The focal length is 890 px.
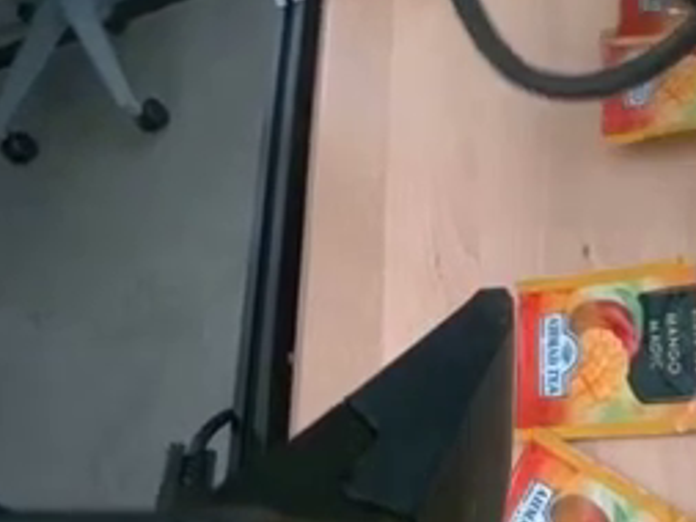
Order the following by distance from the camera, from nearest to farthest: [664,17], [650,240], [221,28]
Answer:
1. [650,240]
2. [664,17]
3. [221,28]

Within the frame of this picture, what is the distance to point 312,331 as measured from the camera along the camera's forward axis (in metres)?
0.425

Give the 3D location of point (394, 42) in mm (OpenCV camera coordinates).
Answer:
(25, -113, 463)

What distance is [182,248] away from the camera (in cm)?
177.3

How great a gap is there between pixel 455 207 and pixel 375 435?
336 mm

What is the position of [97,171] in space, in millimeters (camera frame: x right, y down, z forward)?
(-501, -190, 2005)

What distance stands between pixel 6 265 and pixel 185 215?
477 mm

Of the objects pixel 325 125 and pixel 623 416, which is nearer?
pixel 623 416

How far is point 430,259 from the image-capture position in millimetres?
400

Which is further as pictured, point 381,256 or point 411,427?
point 381,256

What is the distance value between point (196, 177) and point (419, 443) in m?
1.784

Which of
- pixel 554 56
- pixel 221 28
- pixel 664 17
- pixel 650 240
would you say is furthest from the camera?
pixel 221 28

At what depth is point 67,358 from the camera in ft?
6.074

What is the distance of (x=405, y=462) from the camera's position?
68mm

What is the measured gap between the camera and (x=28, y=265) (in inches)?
79.53

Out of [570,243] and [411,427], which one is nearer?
[411,427]

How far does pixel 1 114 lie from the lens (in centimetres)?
224.4

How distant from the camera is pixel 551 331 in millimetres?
350

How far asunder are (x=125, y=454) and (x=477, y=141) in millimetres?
1382

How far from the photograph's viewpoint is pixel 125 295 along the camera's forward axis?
182.1 centimetres

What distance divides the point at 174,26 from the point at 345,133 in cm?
169.8

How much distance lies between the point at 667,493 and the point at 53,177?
6.349ft

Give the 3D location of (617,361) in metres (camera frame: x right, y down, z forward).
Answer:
(0.101, 0.038, 0.328)
